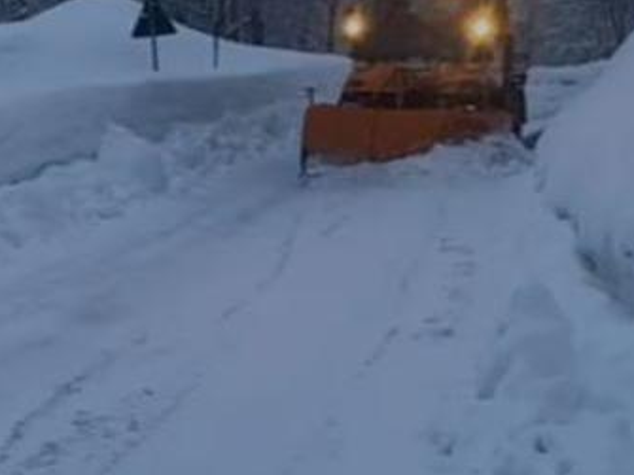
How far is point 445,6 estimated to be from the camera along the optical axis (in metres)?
16.7

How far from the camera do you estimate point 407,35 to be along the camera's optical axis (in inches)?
655

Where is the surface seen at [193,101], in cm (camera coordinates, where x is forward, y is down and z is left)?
(1813, -176, 159)

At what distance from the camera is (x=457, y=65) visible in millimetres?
16166

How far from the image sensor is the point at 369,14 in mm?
16709

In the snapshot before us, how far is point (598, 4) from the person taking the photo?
233ft

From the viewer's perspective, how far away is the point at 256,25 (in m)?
44.5

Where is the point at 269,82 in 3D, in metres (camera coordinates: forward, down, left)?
(21.97, -2.42, 0.74)

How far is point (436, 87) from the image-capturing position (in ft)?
51.7

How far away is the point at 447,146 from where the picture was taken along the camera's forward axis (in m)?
14.7

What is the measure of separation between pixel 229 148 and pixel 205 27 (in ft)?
120

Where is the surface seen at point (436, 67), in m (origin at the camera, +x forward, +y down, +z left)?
(16.11, -1.93, -1.34)

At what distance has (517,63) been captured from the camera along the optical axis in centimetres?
1721

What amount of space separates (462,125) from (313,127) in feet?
5.15
